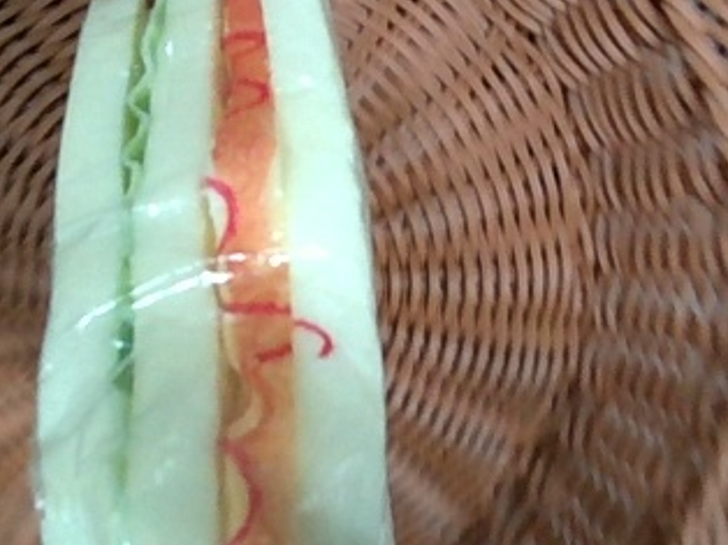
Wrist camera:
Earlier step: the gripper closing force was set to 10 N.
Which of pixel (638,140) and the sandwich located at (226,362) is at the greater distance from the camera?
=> pixel (638,140)
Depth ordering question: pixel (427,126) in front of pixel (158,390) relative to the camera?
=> no
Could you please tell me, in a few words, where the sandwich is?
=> In the basket
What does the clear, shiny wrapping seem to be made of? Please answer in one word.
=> Plastic
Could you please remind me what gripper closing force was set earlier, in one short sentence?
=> The gripper closing force was set to 10 N.
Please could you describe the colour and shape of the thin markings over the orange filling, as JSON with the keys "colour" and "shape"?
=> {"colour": "red", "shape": "curved lines"}
